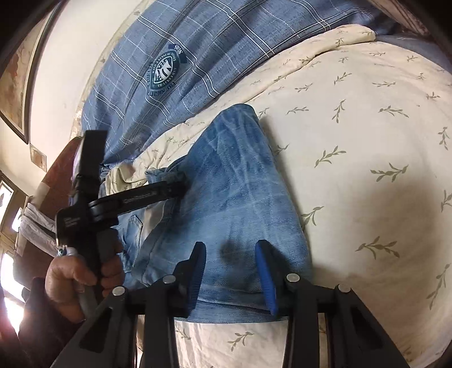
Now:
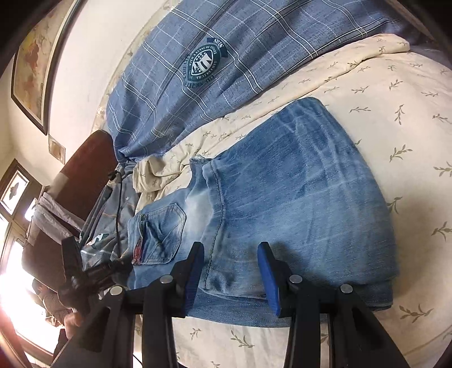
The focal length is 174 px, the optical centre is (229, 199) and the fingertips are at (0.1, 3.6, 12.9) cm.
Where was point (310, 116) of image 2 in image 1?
[230, 130]
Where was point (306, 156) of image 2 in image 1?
[228, 173]
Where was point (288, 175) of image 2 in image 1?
[216, 191]
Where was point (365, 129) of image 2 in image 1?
[297, 132]
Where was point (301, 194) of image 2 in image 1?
[223, 208]
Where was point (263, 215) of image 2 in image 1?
[194, 225]
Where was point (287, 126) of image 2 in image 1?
[211, 144]
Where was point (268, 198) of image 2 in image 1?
[199, 209]
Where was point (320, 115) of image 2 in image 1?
[240, 127]
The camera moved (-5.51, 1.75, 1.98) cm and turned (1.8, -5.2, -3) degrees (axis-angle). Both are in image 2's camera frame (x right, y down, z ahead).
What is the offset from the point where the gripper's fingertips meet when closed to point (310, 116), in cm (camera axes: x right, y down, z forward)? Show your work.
Same point in image 1: (230, 130)
Lens distortion: too large to triangulate
Estimated depth ≈ 13.4 cm
Right of the camera ≈ 7.5 cm
Down from the camera ≈ -7.6 cm
From the fingertips = (right, down, depth) - fingertips = (7.5, -7.6, 13.4) - (0.1, 3.6, 12.9) = (7.4, -11.2, 0.5) cm
Is that point where the fingertips would close? no
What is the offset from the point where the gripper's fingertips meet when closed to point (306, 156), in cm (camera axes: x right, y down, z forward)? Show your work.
Same point in image 1: (228, 173)
Lens distortion: too large to triangulate
Estimated depth ≈ 13.0 cm
Right of the camera ≈ 6.4 cm
Down from the camera ≈ -3.5 cm
From the fingertips = (right, down, depth) - fingertips = (6.4, -3.5, 13.0) - (0.1, 3.6, 12.9) = (6.3, -7.1, 0.1) cm
Is that point where the fingertips would close? no
